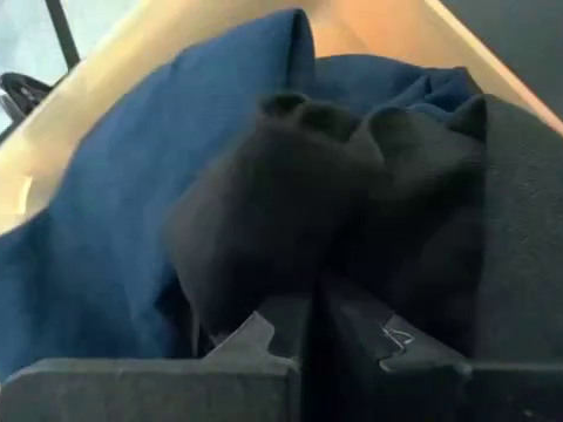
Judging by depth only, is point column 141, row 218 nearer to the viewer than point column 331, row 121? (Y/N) N.
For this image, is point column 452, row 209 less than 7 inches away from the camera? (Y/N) Y.
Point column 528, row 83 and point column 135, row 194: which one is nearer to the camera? Point column 135, row 194.
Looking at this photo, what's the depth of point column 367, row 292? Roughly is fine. About 3 inches.
